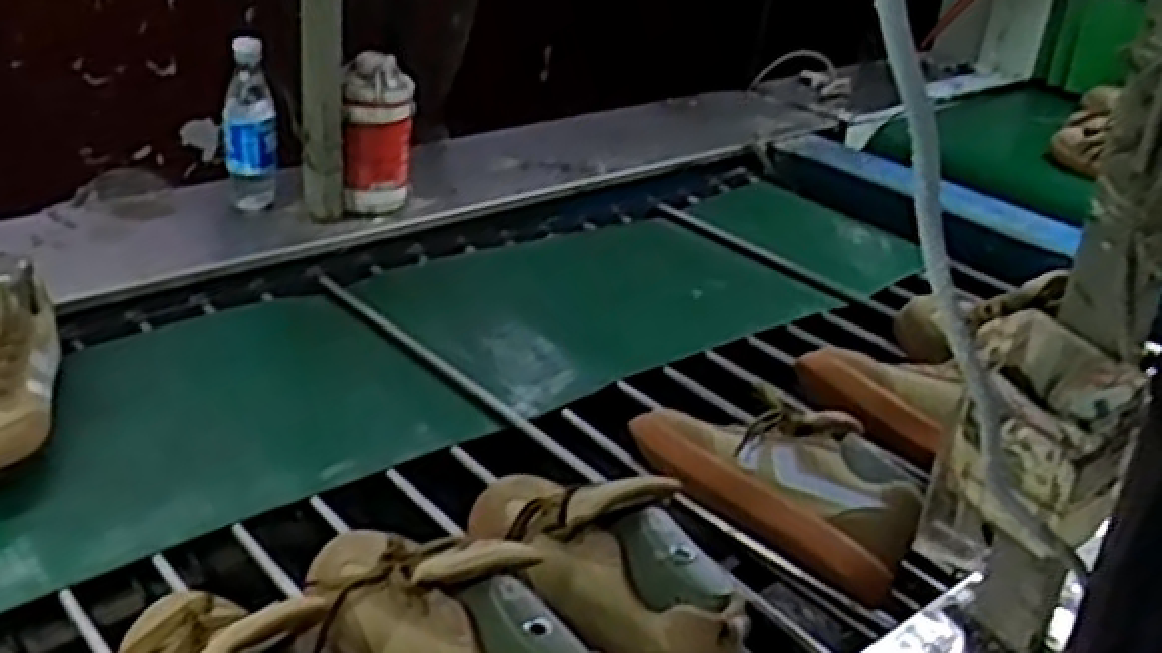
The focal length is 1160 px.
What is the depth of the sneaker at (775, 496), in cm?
102.8
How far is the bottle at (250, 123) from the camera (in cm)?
143.3
